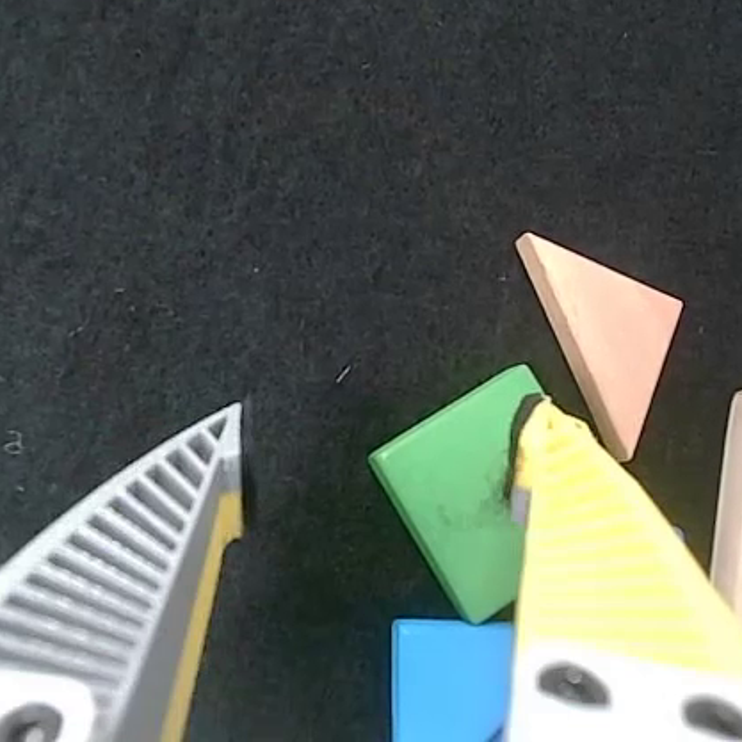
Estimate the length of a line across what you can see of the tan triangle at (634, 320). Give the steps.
Actual size ≈ 2.6 cm
Edges: (564, 352), (678, 301)
Size in pixels = √((678 − 564)² + (352 − 301)²) = 125 px
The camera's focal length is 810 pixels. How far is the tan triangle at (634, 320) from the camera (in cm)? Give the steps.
Depth = focal length × actual size / size in pixels = 810 × 2.6 / 125 = 16.8 cm
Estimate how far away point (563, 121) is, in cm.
17.5
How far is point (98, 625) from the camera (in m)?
0.086
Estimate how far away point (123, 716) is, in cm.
7.6
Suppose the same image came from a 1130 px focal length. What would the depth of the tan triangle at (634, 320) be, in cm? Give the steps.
Depth = focal length × actual size / size in pixels = 1130 × 2.6 / 125 = 23.5 cm
